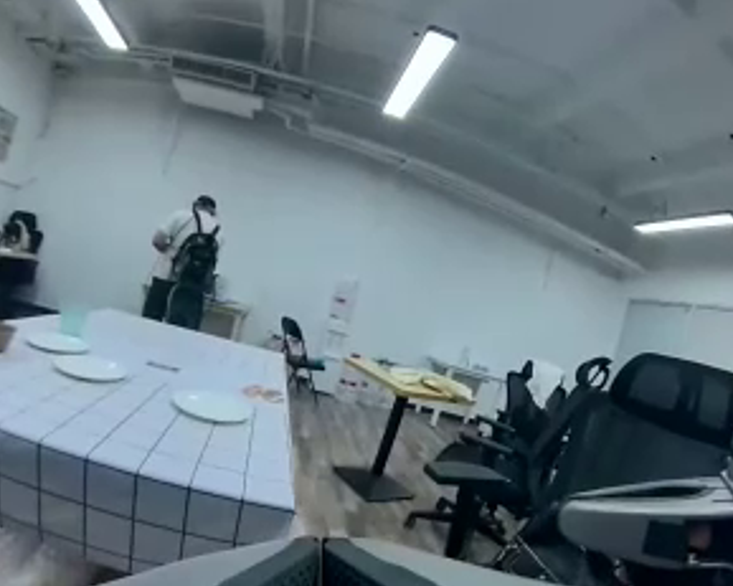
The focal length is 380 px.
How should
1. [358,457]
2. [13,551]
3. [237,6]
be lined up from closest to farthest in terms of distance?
[13,551] → [358,457] → [237,6]

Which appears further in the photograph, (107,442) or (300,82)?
(300,82)

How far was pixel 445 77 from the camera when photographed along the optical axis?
4069 mm

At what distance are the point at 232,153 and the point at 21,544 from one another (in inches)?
175.05

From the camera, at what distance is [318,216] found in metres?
4.595

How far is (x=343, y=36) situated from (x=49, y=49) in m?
3.420

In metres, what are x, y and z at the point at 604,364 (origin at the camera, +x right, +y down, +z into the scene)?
(1.168, 0.313, 1.725)

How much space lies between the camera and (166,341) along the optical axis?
1.167m

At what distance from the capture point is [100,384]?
0.616m

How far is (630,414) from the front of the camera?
90.0 centimetres

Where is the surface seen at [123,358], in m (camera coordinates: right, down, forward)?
(-0.602, 0.152, 0.825)

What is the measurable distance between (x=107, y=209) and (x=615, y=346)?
728.1 cm

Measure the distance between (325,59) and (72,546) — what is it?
478.8 cm

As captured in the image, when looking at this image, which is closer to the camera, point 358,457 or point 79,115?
point 358,457

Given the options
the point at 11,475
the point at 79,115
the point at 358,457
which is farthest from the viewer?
the point at 79,115

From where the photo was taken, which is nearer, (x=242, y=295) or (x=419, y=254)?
(x=242, y=295)

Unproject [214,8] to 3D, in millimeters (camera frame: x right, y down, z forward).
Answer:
(-1401, -2882, 3258)

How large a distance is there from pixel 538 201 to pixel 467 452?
3.911 meters

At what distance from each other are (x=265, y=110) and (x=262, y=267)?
2003mm

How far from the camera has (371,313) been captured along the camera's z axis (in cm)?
466.4

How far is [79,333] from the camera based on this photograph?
2.836 feet

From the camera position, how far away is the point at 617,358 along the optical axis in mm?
5169

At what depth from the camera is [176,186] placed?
424.3 centimetres
